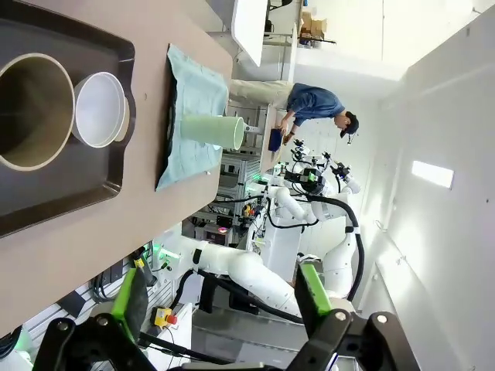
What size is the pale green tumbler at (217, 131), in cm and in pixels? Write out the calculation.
True span ≈ 17.3 cm
Opposite edges: (181, 130), (244, 133)
Span in the image = sqrt((244 - 181)^2 + (133 - 130)^2) = 63 px
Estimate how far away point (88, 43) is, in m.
0.361
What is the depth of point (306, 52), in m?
3.986
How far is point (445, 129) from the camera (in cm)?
269.3
